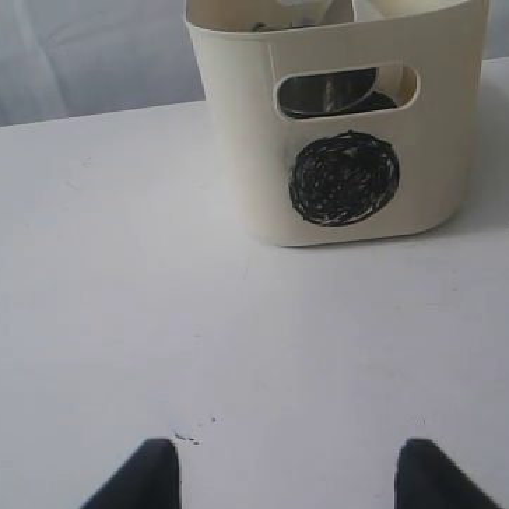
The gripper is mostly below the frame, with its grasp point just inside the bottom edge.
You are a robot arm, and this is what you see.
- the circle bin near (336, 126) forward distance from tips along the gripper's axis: 295 millimetres.
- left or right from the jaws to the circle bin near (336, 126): Right.
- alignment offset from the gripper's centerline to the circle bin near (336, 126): 30 millimetres right, then 30 millimetres up.
